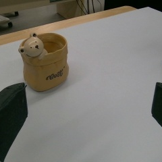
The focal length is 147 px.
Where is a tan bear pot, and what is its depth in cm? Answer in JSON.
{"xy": [43, 62], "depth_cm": 22.4}
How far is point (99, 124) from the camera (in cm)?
22.1
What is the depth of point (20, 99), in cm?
8.5
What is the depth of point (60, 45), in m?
0.266
